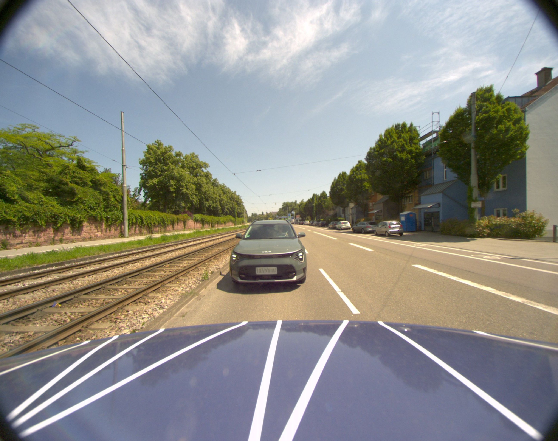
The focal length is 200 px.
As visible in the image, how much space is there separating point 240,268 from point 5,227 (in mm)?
15105

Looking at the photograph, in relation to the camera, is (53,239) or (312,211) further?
(312,211)

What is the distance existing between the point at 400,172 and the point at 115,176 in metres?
40.0

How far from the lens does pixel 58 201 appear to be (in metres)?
13.5

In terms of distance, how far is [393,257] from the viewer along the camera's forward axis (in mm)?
8105

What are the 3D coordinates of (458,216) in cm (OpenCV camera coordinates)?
(1702, -61, 1866)

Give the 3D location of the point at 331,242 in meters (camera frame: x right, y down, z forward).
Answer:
(3.66, 1.41, 13.83)

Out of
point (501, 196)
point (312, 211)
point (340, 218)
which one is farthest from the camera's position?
point (312, 211)

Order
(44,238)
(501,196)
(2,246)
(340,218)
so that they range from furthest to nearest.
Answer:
(340,218) > (501,196) > (44,238) > (2,246)

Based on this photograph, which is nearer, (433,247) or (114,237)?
(433,247)

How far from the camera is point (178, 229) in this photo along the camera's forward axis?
2935 centimetres

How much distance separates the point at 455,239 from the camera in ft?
48.5

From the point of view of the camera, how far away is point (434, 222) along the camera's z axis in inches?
838

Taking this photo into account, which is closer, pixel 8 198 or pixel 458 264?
pixel 458 264

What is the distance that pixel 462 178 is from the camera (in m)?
16.1

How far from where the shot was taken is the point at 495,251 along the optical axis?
9.96 metres

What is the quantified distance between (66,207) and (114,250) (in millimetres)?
7336

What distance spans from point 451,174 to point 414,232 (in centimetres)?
653

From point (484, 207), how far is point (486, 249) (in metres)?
6.89

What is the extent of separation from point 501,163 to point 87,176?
31.4m

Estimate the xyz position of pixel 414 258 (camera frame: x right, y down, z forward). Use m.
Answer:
(5.49, 1.44, 8.00)

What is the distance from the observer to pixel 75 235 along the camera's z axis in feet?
46.2

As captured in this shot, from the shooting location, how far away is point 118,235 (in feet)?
59.1
